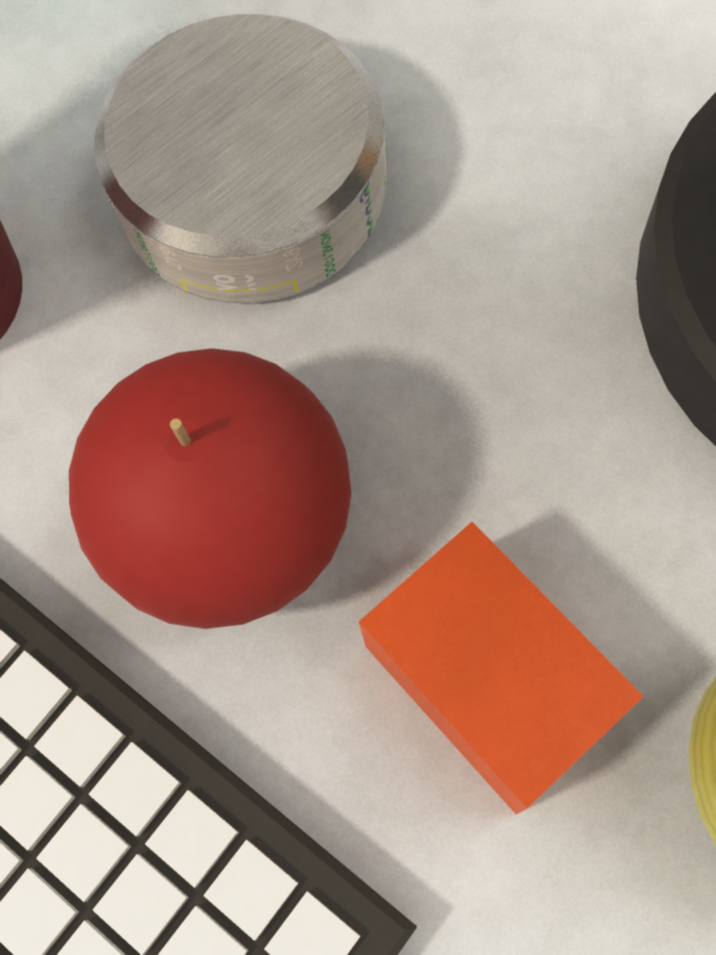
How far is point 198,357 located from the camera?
262 millimetres

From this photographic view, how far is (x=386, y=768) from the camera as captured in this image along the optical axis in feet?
0.928

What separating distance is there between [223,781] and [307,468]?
0.272 ft

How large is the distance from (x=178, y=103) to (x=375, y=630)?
6.51 inches

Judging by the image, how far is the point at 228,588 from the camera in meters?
0.251

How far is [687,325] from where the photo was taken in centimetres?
28.5

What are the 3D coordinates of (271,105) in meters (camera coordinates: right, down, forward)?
(-0.025, -0.108, 0.313)

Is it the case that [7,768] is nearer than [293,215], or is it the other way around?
[7,768]

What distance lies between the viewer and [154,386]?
255mm

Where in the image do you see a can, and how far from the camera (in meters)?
(244, 157), 0.308 meters

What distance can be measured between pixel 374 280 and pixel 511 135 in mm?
68

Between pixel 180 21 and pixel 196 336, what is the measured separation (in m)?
0.121

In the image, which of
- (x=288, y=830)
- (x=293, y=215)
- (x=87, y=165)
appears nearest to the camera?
(x=288, y=830)

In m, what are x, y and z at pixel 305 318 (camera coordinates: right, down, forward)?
(-0.016, -0.048, 0.329)

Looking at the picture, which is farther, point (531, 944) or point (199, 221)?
point (199, 221)

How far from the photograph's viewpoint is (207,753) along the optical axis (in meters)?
0.275

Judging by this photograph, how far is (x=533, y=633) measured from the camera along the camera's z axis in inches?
10.24

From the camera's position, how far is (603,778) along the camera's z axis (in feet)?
0.914
